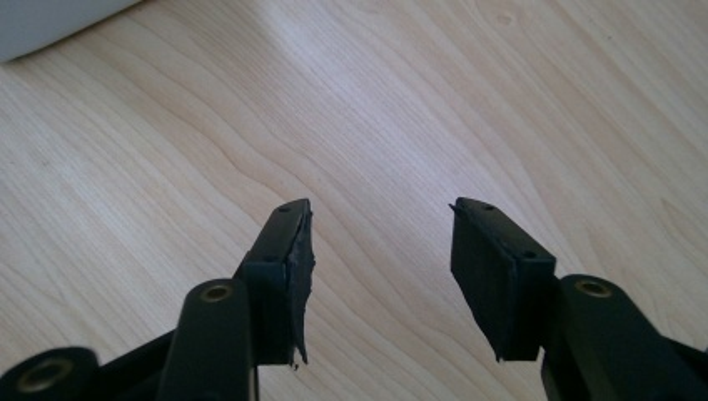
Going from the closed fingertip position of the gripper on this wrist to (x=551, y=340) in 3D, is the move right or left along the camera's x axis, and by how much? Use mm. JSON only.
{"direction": "right", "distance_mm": 28}

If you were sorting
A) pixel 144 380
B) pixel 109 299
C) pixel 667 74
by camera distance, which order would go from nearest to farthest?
pixel 144 380 → pixel 109 299 → pixel 667 74

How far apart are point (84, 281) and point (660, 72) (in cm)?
37.3

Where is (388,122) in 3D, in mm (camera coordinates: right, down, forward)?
(20, -45, 213)

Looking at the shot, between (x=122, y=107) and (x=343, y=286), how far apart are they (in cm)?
15.2

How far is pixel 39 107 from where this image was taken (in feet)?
0.61

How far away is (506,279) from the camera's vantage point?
7.1cm

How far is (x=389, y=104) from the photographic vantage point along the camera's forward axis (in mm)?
215

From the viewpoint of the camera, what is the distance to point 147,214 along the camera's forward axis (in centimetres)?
18.9

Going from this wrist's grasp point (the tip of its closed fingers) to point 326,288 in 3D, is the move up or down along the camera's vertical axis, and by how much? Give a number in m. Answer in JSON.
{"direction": "down", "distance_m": 0.041}

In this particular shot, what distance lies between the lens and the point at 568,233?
0.730ft

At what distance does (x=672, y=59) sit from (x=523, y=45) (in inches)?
4.36

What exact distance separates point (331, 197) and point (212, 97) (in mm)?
86

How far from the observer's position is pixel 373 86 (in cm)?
21.4

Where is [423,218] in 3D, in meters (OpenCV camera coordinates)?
(0.040, 0.010, 0.209)

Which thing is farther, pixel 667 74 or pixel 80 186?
pixel 667 74

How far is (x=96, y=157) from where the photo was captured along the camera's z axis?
188 mm

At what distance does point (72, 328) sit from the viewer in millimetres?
178

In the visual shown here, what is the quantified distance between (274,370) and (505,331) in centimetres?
14.9

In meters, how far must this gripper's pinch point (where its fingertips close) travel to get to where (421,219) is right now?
0.10

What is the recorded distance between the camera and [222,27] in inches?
8.09

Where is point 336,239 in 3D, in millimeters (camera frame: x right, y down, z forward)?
(-9, 22, 201)

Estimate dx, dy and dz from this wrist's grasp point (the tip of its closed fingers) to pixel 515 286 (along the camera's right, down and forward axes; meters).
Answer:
(0.022, 0.010, -0.042)

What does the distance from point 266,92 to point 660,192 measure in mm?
257

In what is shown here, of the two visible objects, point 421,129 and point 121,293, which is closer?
point 121,293

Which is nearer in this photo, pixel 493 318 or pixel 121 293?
pixel 493 318

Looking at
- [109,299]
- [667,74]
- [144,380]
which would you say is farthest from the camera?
[667,74]
